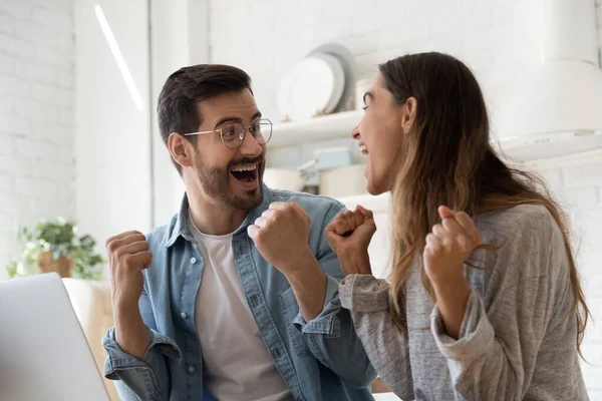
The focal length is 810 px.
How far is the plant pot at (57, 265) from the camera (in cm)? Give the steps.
Opposite edges: (37, 260), (72, 267)
Actual size ≈ 14.6 cm
Apparent size = sqrt((72 - 37)^2 + (267 - 260)^2) = 36 px
Distance from the camera = focal length * actual size / apparent size = 810 * 14.6 / 36 = 328.5 cm
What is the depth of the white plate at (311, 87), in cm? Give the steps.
Opposite edges: (279, 88), (344, 87)
Actual size ≈ 25.3 cm
Apparent size = sqrt((344 - 279)^2 + (88 - 87)^2) = 65 px
Distance from the camera = focal length * actual size / apparent size = 810 * 25.3 / 65 = 315.3 cm
